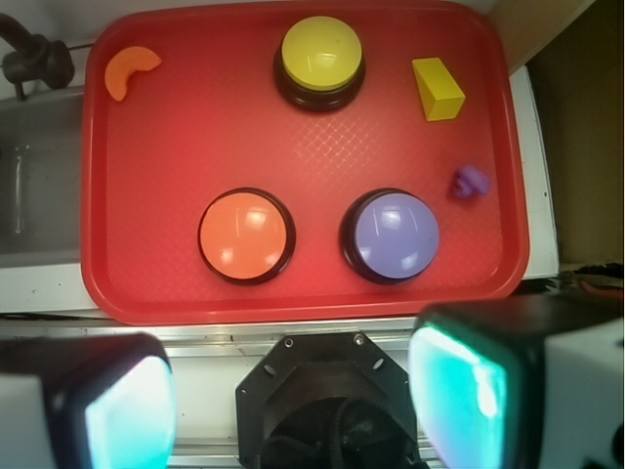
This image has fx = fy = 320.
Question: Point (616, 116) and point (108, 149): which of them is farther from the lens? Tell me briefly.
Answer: Point (108, 149), by depth.

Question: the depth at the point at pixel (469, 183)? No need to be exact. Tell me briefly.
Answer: About 29 cm.

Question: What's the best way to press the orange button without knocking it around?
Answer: Push straight down on the middle of its dome with gentle, even pressure.

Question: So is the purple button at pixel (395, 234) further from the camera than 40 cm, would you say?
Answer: no

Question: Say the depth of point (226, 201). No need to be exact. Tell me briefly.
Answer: 29 cm from the camera.

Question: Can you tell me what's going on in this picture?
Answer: A red tray holds three domed buttons in yellow, orange and purple, along with a yellow block, an orange curved piece and a small purple object. Part of a sink and a dark tap can be seen on the left. Gripper parts with a bluish-green glow show at the bottom.

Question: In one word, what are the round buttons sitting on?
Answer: Tray

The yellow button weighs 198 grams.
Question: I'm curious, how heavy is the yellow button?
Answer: The yellow button weighs 198 grams.

